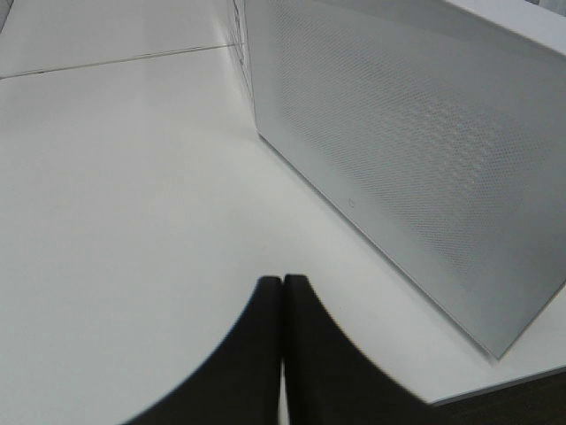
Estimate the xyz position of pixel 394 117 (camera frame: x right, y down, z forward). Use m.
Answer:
(0.079, -0.053, 0.304)

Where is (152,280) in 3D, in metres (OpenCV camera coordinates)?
(-0.118, 0.079, 0.400)

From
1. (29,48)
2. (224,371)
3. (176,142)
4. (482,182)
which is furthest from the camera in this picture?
(29,48)

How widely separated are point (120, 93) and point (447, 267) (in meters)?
0.464

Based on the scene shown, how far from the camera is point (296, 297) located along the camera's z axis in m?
0.102

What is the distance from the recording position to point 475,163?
0.859 ft

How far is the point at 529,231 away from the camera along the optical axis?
250 mm

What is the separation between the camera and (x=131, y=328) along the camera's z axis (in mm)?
372

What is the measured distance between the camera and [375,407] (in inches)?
2.43

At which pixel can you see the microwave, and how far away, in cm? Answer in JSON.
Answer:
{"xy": [425, 150], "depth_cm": 29.2}

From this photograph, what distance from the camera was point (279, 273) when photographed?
1.313ft

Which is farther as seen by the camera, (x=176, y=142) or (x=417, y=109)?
(x=176, y=142)

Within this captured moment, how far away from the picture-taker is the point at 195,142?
1.698ft

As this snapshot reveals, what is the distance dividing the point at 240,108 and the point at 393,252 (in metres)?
0.277

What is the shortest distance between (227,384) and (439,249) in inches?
11.39

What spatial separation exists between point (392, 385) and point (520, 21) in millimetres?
205

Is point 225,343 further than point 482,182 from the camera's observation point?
No

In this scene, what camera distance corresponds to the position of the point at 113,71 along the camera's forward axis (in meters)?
0.621
